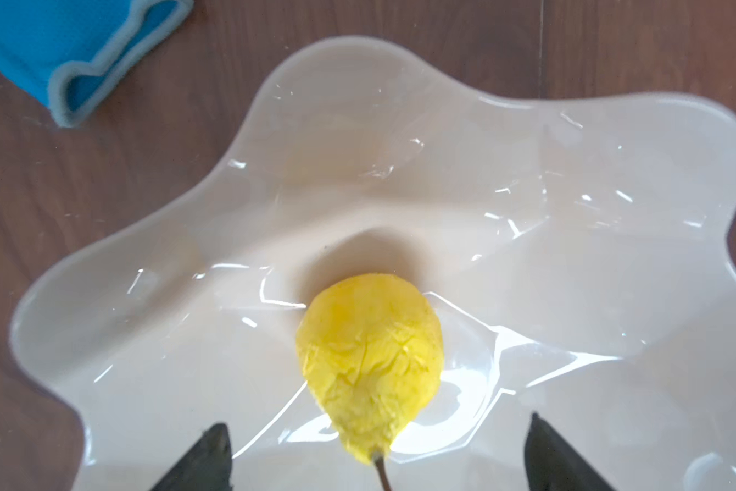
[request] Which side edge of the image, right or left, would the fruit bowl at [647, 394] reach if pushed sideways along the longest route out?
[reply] left
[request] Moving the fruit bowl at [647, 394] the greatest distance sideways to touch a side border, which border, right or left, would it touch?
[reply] left
